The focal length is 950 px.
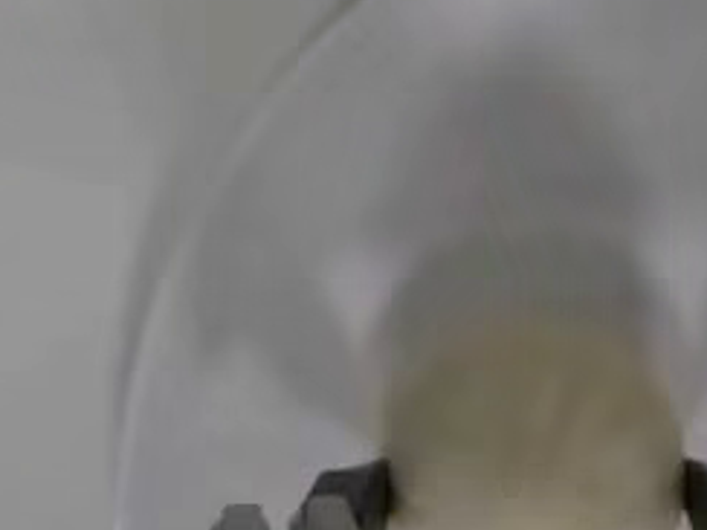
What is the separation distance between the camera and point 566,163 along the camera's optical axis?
0.764 ft

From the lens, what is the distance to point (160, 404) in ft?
0.757

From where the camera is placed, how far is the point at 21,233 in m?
0.256

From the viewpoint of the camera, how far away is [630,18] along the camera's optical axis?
8.74 inches

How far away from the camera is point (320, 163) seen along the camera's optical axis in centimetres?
22.9

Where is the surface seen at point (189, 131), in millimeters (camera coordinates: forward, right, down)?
(252, -41, -34)

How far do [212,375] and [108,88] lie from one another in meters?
0.080

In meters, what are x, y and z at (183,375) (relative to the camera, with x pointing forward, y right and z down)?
(0.231, -0.039, 0.026)

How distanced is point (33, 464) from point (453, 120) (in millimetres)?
138

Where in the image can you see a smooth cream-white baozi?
(534, 432)

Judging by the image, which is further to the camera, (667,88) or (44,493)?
(44,493)

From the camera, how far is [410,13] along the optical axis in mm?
223

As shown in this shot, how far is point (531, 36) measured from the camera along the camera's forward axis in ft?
0.738

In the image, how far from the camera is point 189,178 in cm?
25.2

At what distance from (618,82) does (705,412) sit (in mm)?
88

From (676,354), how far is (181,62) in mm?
148
